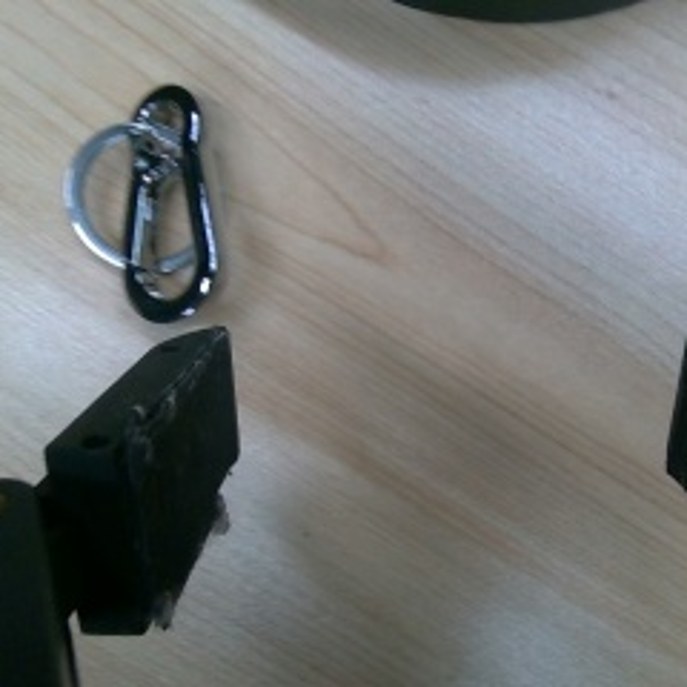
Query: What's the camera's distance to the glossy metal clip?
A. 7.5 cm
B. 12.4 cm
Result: B. 12.4 cm
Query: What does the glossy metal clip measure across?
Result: 3.0 cm
